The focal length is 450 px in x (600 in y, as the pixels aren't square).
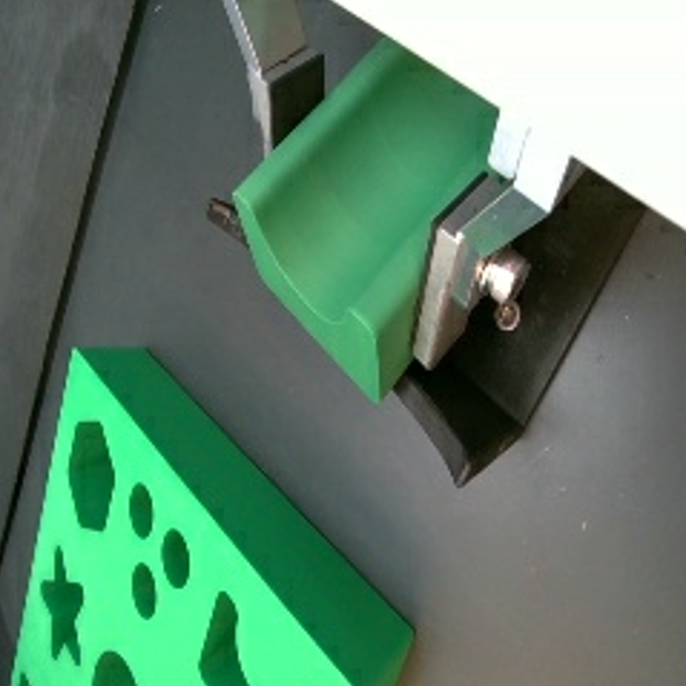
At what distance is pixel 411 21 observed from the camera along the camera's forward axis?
8.5 cm

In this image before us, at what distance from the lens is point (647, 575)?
15.9 centimetres

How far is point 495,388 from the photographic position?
18.0 centimetres

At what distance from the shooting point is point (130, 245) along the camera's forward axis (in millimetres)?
324

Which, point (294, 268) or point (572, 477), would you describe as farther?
point (572, 477)

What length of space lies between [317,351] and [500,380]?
95 millimetres

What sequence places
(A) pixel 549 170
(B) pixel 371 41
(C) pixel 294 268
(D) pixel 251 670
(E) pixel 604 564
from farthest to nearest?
(B) pixel 371 41 > (D) pixel 251 670 > (E) pixel 604 564 > (C) pixel 294 268 > (A) pixel 549 170

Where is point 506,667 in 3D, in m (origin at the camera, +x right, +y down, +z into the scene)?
(0.067, 0.100, 0.183)

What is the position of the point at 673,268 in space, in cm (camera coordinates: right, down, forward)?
(11.3, -1.9, 15.6)

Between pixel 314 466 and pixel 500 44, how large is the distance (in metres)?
0.186

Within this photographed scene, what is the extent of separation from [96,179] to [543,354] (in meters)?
0.340

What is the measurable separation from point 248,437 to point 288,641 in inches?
3.93

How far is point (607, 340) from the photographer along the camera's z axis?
0.166 m

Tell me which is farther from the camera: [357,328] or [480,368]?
[480,368]

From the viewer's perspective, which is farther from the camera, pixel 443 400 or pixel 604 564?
pixel 604 564

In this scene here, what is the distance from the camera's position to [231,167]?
0.270 m

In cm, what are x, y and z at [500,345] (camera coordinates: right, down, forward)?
(6.2, 0.1, 17.9)

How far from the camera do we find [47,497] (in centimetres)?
28.9

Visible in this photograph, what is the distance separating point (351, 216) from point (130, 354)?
0.209m

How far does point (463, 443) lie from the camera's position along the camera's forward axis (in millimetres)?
124

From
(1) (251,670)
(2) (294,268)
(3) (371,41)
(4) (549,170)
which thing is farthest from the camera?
(3) (371,41)

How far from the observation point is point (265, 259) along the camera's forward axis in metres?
0.147

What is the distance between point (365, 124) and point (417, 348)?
0.210ft
